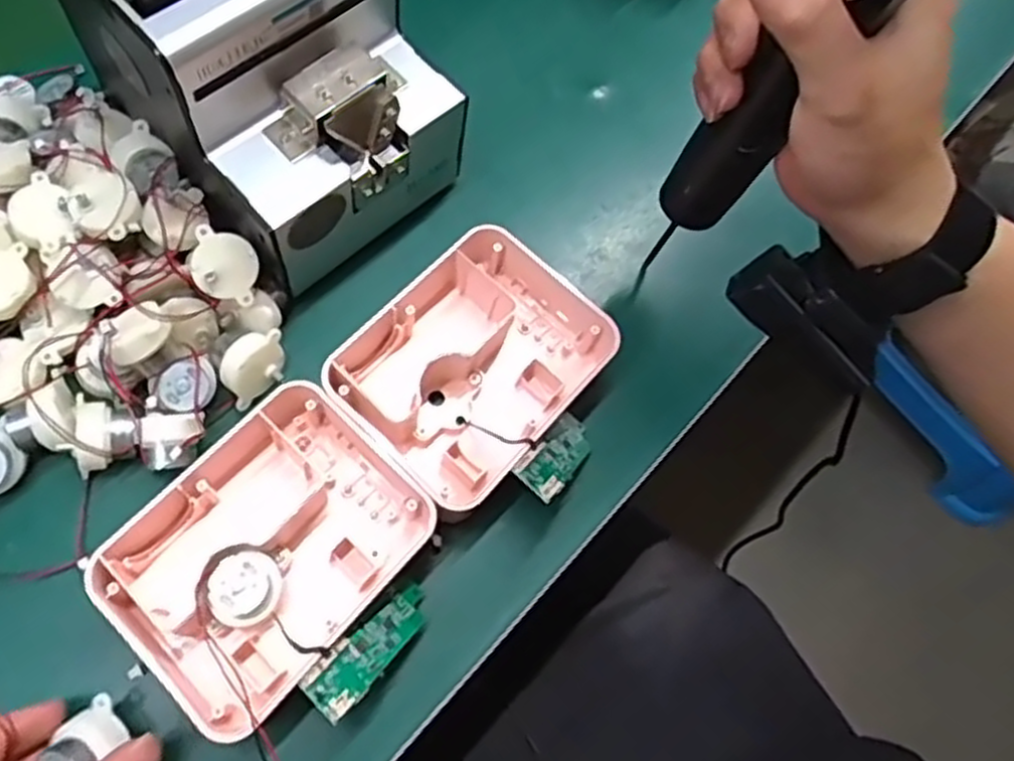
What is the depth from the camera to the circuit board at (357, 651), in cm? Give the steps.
Opposite edges: (310, 701), (423, 594)
Physical size across the view ~ 6.7 cm
Apparent size = sqrt((423 - 310)**2 + (701 - 594)**2) = 156 px
Focal length ~ 780 px
Distance = focal length * physical size / apparent size = 780 * 6.7 / 156 = 33.5 cm
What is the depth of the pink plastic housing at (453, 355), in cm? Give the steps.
Opposite edges: (389, 446), (561, 275)
Physical size across the view ~ 12.3 cm
Apparent size = sqrt((561 - 389)**2 + (446 - 275)**2) = 243 px
Distance = focal length * physical size / apparent size = 780 * 12.3 / 243 = 39.5 cm
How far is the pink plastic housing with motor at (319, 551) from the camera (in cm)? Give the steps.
Opposite edges: (145, 667), (383, 452)
Physical size across the view ~ 14.5 cm
Apparent size = sqrt((383 - 145)**2 + (667 - 452)**2) = 321 px
Distance = focal length * physical size / apparent size = 780 * 14.5 / 321 = 35.2 cm
